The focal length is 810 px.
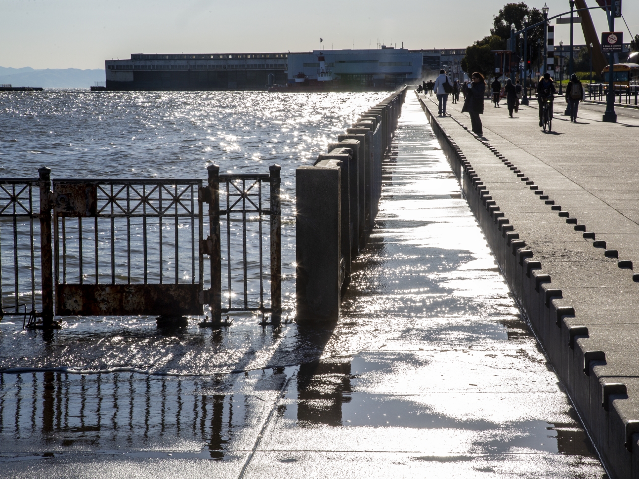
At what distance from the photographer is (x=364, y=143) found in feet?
31.8

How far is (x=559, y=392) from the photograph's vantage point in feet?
14.8

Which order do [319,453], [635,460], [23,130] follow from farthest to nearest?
[23,130]
[319,453]
[635,460]

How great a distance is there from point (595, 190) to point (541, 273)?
23.3ft

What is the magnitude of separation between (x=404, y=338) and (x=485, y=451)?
192 cm

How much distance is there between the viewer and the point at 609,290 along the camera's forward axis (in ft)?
18.5

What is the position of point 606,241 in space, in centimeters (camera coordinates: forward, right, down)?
(811, 290, 2)

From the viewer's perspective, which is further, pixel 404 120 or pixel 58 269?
pixel 404 120

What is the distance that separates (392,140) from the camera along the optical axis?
28.3m

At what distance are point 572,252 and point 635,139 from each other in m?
19.1

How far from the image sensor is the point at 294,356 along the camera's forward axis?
531cm

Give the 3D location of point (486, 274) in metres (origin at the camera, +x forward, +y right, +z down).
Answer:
(7.68, 1.59, 0.33)

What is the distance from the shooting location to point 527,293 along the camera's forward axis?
6131 mm

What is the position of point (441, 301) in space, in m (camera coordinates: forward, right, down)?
(6.65, 1.01, 0.52)

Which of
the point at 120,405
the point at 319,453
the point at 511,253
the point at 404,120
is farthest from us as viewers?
the point at 404,120

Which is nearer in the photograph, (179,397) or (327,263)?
(179,397)

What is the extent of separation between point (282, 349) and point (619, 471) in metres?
2.59

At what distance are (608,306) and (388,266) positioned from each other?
10.6 feet

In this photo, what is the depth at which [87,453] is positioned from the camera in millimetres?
3794

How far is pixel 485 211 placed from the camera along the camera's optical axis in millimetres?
9539

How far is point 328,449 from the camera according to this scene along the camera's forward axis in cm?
381

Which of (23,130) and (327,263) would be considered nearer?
(327,263)

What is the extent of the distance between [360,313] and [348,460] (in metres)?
2.74
